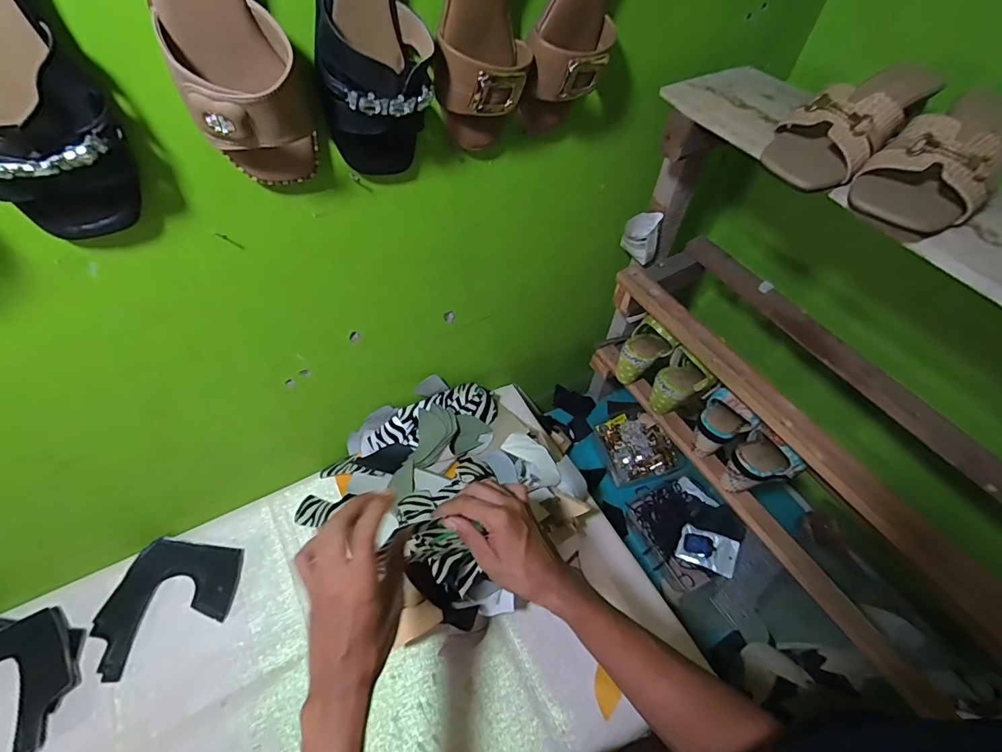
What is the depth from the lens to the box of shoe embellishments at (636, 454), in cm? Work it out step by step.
Opposite edges: (624, 413), (647, 478)
True size parallel to the image plane ≈ 15.3 cm
Size in the image = √((647 - 624)² + (478 - 413)²) = 69 px
Focal length ≈ 440 px
Distance = focal length × true size / size in the image = 440 × 15.3 / 69 = 97.6 cm
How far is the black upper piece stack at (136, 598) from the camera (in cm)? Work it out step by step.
Opposite edges: (90, 636), (243, 550)
True size parallel to the image plane ≈ 27.5 cm
Size in the image = √((243 - 90)² + (636 - 550)²) = 176 px
Distance = focal length × true size / size in the image = 440 × 27.5 / 176 = 68.8 cm
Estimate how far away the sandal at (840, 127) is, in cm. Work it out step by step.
Opposite edges: (787, 183), (909, 64)
True size parallel to the image plane ≈ 17.2 cm
Size in the image = √((909 - 787)² + (183 - 64)²) = 170 px
Distance = focal length × true size / size in the image = 440 × 17.2 / 170 = 44.5 cm
